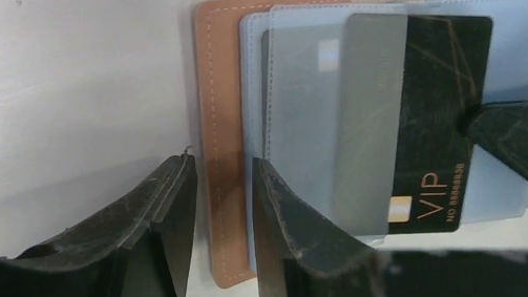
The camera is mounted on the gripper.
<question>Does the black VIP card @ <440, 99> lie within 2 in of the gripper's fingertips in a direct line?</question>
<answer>No</answer>
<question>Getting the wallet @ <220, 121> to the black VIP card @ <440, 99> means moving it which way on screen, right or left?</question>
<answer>Right</answer>
